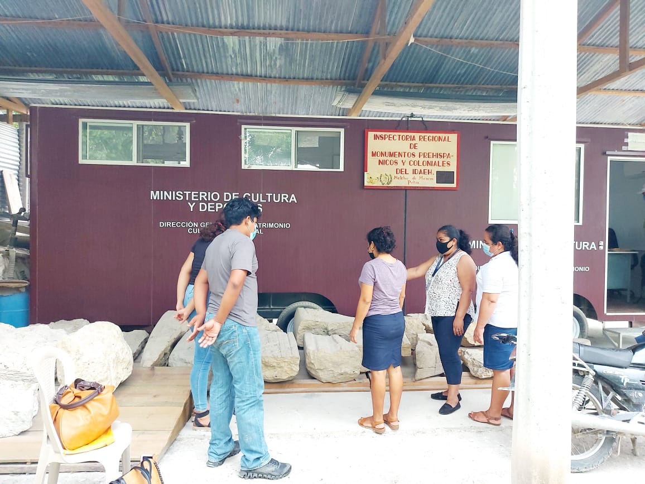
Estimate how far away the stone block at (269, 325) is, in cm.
494.1
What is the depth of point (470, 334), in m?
4.609
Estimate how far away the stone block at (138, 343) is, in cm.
469.9
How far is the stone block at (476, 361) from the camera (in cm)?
433.2
